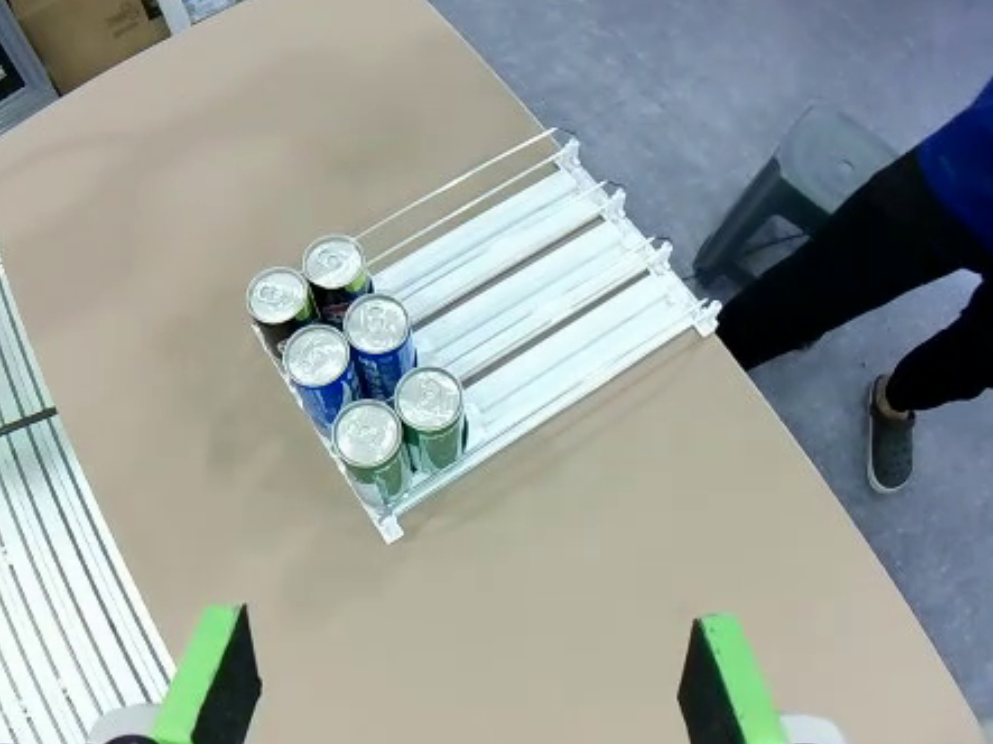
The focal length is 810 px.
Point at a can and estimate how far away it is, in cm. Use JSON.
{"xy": [314, 357], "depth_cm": 60.6}
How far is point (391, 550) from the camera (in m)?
0.699
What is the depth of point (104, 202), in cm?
83.1
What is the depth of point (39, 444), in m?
0.872
